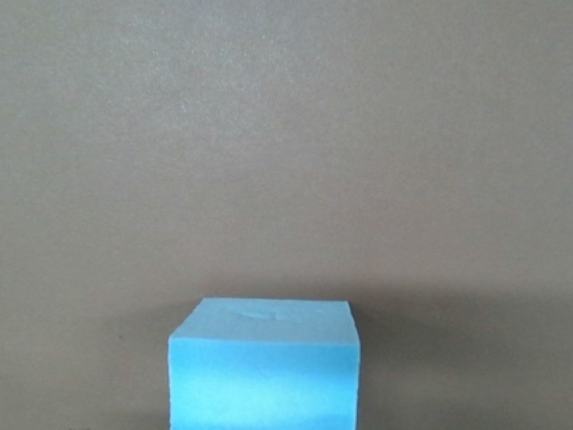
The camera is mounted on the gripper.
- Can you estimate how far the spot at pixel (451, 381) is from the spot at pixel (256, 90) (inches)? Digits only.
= 5.9
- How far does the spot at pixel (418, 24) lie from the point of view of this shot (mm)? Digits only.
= 214
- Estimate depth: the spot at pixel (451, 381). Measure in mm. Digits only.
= 218
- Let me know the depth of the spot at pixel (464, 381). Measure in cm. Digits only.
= 21.8
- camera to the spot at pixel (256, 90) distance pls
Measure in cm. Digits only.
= 21.7
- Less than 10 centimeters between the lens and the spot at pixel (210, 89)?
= nope
